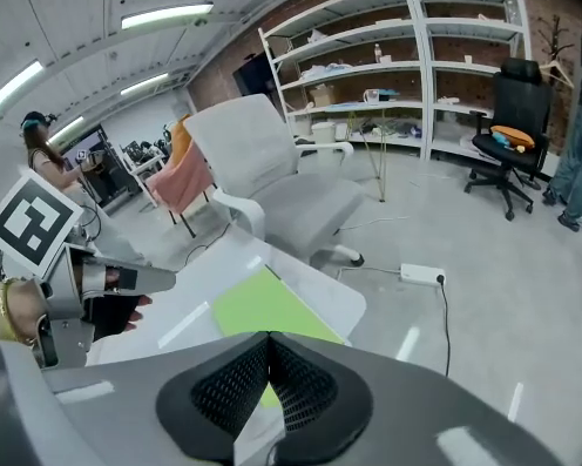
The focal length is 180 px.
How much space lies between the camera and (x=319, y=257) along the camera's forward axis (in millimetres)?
984

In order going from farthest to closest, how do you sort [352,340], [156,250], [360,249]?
[156,250]
[360,249]
[352,340]

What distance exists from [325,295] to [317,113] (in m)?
3.04

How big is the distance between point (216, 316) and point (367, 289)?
0.69m

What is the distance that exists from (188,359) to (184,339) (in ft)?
1.22

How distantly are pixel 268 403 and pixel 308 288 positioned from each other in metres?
0.23

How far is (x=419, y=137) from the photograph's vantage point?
1721 millimetres

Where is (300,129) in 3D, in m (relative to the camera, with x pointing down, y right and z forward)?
(-1.797, 0.201, 2.890)

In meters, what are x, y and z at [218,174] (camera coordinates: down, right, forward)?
(-0.237, -0.281, 0.653)

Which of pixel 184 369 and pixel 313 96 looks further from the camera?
pixel 313 96

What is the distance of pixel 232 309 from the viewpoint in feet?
1.09

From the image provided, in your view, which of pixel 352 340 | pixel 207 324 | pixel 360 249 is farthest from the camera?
pixel 360 249

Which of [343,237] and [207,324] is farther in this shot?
[343,237]

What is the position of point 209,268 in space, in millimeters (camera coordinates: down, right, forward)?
(105, -243, 489)

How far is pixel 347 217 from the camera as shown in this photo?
0.67 m

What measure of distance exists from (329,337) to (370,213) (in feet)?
3.60

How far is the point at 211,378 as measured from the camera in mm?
57

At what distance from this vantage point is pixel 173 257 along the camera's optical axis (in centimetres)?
133.0

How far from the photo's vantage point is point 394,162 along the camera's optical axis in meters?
1.73

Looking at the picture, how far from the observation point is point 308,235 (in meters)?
0.58

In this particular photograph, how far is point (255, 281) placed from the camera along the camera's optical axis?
1.248 ft

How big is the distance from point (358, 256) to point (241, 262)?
0.60m

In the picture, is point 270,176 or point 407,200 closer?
point 270,176
